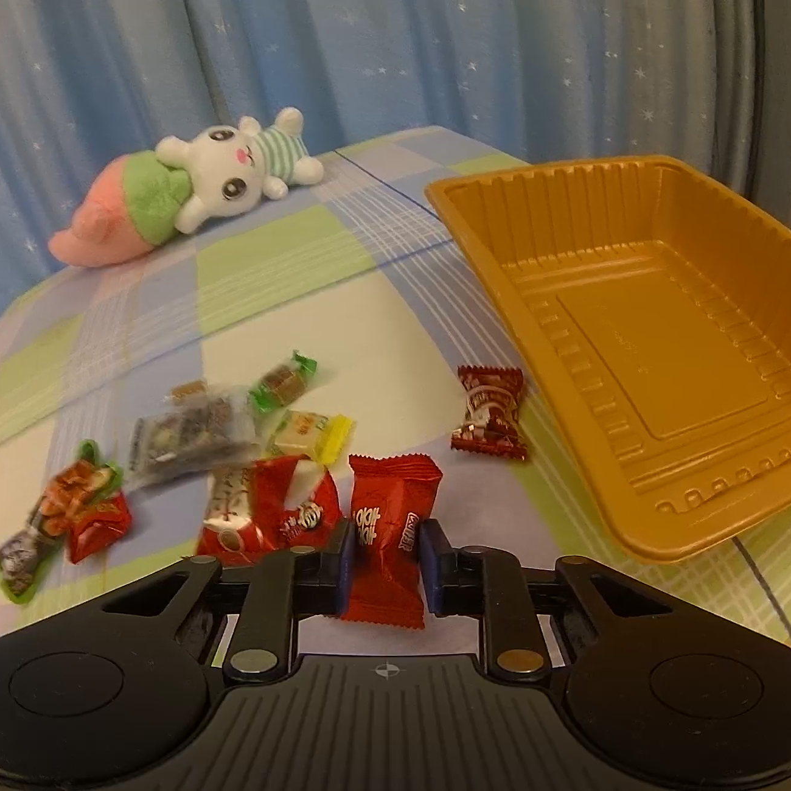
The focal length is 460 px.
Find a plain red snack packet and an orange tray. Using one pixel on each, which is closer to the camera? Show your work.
Plain red snack packet: at (392, 498), depth ≈ 14.2 cm
Orange tray: at (700, 355), depth ≈ 21.7 cm
Comparison: 14.2 < 21.7
Answer: plain red snack packet
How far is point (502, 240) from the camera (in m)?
0.29
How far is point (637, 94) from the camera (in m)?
0.75
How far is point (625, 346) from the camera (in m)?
0.23
